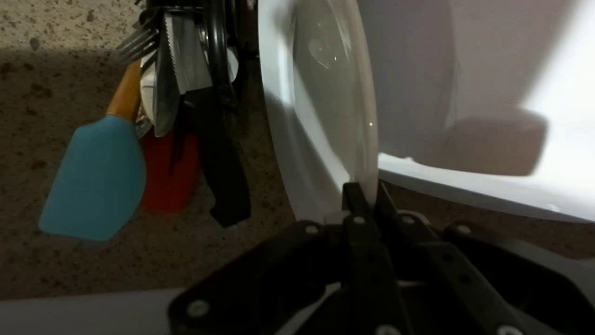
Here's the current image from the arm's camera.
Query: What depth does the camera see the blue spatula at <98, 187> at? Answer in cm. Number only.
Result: 25.1
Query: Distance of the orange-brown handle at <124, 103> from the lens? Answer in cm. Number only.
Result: 28.2
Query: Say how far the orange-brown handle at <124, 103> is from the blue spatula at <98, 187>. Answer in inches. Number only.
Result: 2.9
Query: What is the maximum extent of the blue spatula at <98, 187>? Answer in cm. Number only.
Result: 13.1
